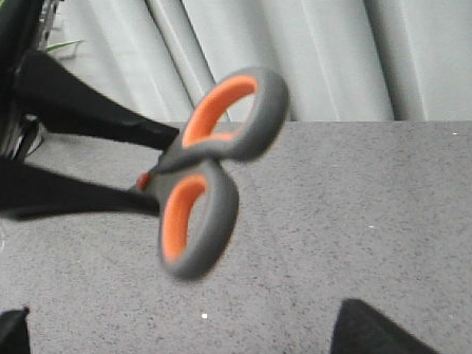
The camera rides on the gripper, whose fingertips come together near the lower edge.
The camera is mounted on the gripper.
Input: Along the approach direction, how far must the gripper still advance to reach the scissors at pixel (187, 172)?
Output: 0.096 meters
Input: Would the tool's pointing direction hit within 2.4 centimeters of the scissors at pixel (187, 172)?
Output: yes
